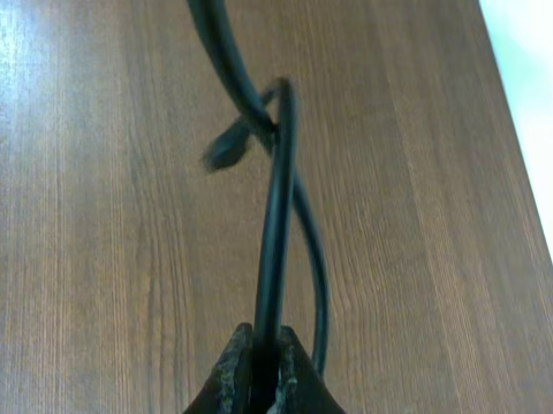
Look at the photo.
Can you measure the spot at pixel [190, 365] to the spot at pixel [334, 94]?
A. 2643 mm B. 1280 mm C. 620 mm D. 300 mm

D

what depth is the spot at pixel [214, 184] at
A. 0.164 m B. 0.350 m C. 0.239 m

B

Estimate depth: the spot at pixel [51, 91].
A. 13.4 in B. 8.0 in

A

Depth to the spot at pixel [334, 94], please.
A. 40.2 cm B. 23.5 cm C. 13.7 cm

A

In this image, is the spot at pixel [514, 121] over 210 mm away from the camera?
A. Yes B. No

A

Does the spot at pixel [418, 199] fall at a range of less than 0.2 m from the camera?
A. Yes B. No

B

